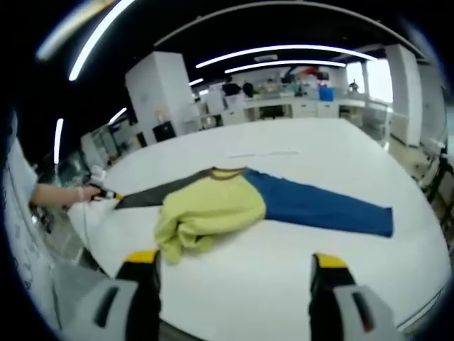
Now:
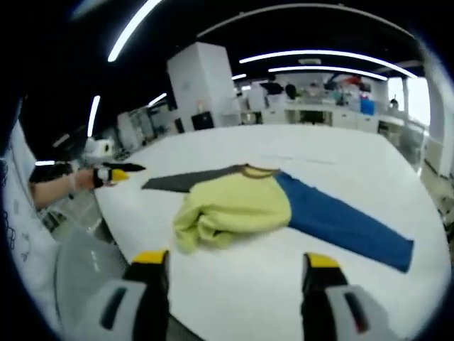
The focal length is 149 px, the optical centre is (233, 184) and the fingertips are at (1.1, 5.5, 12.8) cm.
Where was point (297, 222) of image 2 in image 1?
[273, 214]
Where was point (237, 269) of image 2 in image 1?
[226, 269]
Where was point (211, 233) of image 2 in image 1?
[192, 240]
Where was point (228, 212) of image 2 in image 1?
[205, 216]
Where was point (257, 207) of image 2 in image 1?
[232, 207]
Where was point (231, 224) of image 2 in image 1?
[211, 227]
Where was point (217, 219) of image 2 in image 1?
[195, 225]
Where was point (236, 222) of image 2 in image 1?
[215, 224]
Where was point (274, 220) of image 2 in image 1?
[250, 216]
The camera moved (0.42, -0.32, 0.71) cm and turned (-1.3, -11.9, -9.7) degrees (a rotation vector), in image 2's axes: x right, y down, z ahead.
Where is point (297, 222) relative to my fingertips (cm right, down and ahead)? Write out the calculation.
Same point in image 1: (273, 214)
Lens distortion: small
With the camera's turn undone = (273, 214) rotated by (1.3, 11.9, 9.7) degrees = (302, 222)
Parallax in x = 302 - 297 = 5 px, too small to triangulate
Depth ≈ 27.3 cm
Right of the camera ≈ 12.9 cm
Down from the camera ≈ 7.6 cm
Offset = (right, down, depth) - fingertips = (12.9, 7.6, 27.3) - (1.1, 5.5, 12.8) = (11.8, 2.1, 14.5) cm
Between the fingers? no
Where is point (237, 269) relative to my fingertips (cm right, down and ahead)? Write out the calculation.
Same point in image 1: (226, 269)
Lens distortion: too large to triangulate
Depth ≈ 22.5 cm
Right of the camera ≈ 0.8 cm
Down from the camera ≈ 14.5 cm
Offset = (right, down, depth) - fingertips = (0.8, 14.5, 22.5) - (1.1, 5.5, 12.8) = (-0.3, 9.0, 9.7) cm
Between the fingers? no
